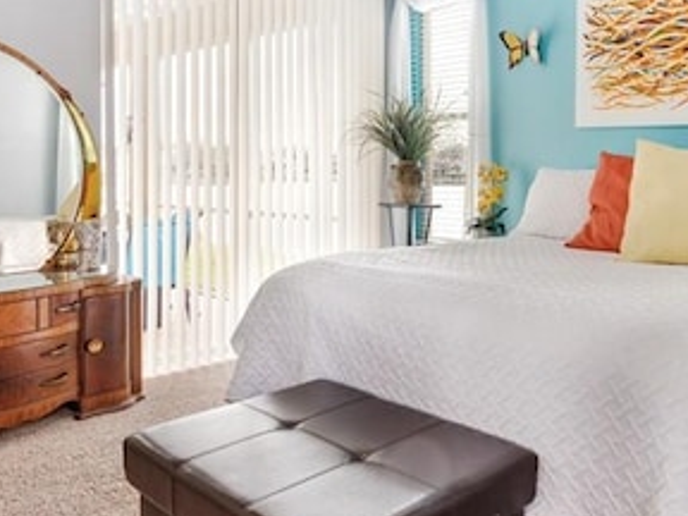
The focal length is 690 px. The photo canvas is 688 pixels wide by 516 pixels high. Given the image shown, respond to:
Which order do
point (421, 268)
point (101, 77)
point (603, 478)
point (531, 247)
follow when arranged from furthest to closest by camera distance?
point (101, 77), point (531, 247), point (421, 268), point (603, 478)

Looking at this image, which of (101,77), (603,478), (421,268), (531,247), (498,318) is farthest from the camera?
(101,77)

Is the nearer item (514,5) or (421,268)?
(421,268)

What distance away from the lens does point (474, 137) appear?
4.10 m

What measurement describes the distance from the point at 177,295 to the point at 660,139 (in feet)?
8.71

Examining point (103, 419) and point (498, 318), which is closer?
point (498, 318)

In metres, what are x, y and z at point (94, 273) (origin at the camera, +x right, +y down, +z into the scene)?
(-1.09, 0.04, 3.52)

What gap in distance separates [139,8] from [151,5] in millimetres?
60

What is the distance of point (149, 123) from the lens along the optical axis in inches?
148

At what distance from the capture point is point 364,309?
83.3 inches

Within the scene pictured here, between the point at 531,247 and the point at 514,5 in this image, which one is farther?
the point at 514,5

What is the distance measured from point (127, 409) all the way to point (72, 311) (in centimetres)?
51

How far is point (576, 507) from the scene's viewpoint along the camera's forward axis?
4.93 ft

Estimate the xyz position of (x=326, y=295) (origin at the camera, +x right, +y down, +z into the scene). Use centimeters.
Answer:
(-4, 11, 228)

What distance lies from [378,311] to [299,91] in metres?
2.52

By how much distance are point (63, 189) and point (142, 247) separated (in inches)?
18.4

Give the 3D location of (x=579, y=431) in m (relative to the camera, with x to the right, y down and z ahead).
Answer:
(0.52, 0.38, 1.48)

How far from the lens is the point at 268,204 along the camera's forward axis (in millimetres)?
4210

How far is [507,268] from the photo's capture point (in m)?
2.26

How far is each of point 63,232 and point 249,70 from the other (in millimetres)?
1286

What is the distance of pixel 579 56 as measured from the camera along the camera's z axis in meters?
3.51

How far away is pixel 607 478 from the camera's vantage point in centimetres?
143

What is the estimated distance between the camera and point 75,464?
2.88 meters
